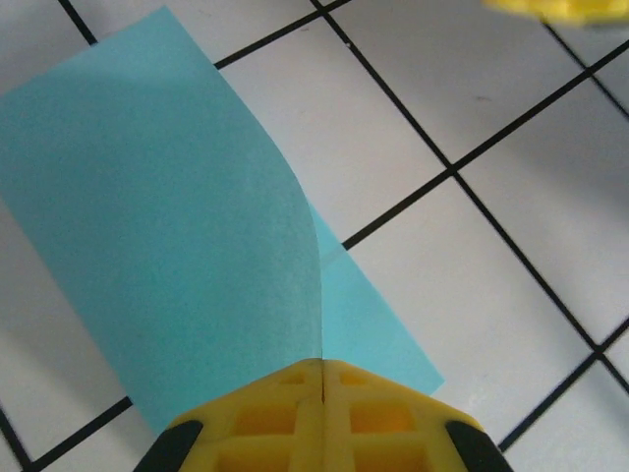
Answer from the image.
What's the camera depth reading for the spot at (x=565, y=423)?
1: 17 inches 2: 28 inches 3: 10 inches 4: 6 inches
4
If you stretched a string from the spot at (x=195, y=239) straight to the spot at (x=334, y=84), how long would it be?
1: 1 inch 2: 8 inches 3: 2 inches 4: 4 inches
4
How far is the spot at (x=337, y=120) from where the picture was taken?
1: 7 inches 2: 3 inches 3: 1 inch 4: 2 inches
1
